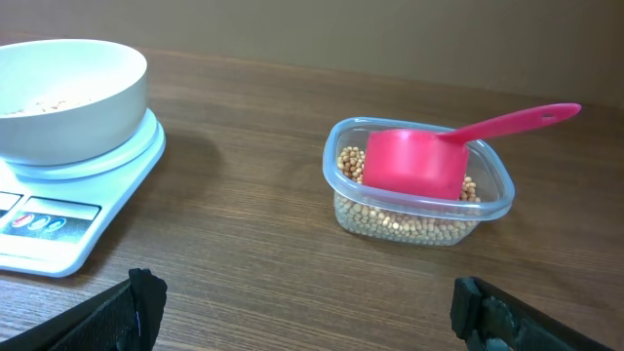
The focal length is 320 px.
Query: how far the stiff pink scoop at (414, 161) from gripper fingers
Result: approx. 0.175 meters
